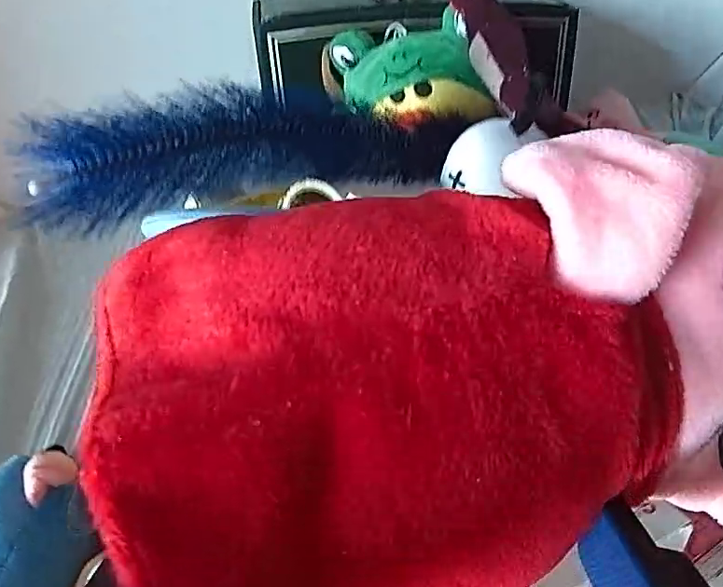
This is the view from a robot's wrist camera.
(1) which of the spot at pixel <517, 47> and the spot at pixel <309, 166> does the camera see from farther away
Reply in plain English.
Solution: The spot at pixel <517, 47>, it's more distant.
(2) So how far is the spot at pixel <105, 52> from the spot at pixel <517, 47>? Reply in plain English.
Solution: Roughly 383 mm in a straight line.
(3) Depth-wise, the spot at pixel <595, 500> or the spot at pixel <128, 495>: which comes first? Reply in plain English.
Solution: That would be the spot at pixel <128, 495>.
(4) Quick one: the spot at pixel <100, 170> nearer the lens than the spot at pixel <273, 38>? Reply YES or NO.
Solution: YES.
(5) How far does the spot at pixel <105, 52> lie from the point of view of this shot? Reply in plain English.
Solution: 481 mm from the camera.
